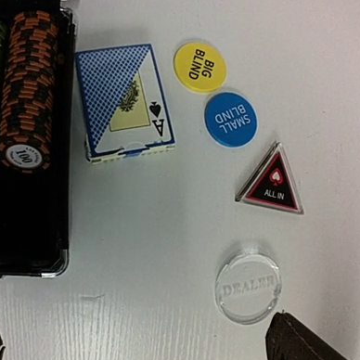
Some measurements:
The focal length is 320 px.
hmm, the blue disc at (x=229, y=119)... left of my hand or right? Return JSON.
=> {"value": "right"}
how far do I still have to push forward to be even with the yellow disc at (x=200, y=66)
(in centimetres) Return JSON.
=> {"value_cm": 22.9}
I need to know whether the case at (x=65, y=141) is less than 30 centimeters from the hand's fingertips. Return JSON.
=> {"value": true}
